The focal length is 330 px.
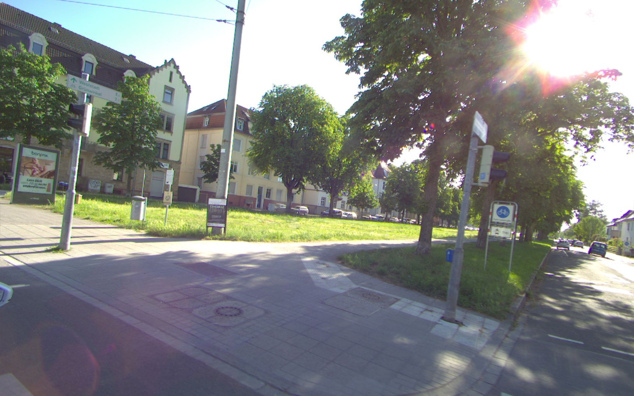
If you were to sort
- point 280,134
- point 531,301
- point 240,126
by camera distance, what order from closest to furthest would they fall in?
point 531,301
point 280,134
point 240,126

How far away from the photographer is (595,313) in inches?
294

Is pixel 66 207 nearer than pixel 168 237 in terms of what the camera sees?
No

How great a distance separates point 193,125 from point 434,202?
51085 millimetres

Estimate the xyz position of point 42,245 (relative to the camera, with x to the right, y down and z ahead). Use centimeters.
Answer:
(-589, 79, 695)

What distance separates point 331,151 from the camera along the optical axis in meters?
38.2

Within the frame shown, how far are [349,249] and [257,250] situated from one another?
4.10 meters

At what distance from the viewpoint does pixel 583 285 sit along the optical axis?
12229 millimetres

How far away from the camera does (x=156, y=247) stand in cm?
782

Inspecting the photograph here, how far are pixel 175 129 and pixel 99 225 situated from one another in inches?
1426

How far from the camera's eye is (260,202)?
5694 centimetres

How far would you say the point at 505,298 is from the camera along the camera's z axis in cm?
684

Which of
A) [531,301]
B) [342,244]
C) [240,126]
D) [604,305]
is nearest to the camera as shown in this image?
[531,301]

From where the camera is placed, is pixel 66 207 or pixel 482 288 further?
pixel 66 207

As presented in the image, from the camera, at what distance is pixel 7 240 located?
23.0 feet

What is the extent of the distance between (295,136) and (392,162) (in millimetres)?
30634

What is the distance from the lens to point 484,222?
2074 cm

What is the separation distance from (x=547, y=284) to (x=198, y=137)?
170 ft

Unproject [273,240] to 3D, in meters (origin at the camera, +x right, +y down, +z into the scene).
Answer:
(-1.57, 1.13, 11.52)

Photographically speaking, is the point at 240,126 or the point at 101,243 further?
the point at 240,126

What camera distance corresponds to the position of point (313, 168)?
38.6 meters

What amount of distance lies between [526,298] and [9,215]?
15238 millimetres

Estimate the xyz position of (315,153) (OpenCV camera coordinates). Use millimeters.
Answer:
(-370, -6073, 38738)
